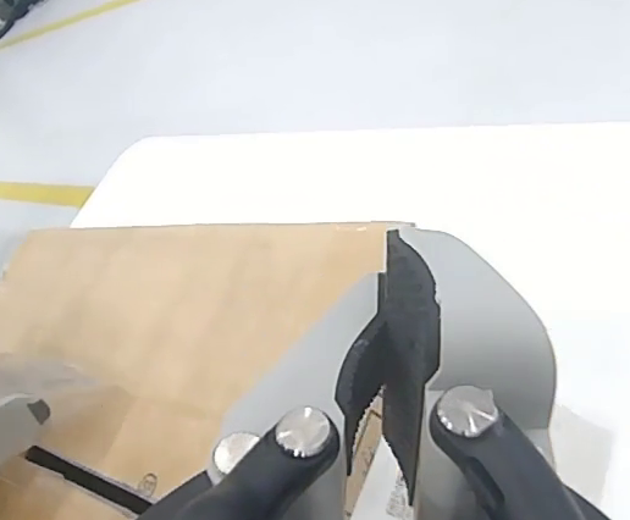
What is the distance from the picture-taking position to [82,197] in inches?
92.51

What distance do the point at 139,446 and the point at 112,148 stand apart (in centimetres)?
239.7

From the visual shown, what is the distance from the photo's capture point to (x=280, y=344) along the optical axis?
207mm

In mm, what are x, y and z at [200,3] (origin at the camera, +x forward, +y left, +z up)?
(2810, 542, 1185)

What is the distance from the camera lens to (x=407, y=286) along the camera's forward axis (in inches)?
4.32

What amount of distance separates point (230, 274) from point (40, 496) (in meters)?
0.117

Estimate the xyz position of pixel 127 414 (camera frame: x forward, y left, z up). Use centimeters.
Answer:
(23.6, 7.4, -6.0)

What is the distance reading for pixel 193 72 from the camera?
2.429 meters

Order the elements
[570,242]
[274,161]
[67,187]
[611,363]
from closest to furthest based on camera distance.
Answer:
[611,363], [570,242], [274,161], [67,187]

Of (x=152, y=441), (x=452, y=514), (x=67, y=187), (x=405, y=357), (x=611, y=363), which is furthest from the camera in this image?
(x=67, y=187)

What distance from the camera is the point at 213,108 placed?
2.154 metres

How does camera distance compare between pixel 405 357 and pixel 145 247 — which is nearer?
pixel 405 357

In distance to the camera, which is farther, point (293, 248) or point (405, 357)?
point (293, 248)

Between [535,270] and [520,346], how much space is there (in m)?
0.275

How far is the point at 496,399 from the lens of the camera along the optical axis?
91mm

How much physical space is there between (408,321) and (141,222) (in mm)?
621

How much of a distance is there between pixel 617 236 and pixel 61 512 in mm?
312

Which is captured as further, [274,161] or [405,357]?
[274,161]

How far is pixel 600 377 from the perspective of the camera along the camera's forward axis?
0.292m

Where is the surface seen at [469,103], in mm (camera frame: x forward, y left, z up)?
(1409, -365, 383)

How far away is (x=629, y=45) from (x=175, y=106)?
5.475 feet

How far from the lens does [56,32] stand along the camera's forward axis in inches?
154.87

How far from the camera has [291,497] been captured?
8.0 centimetres
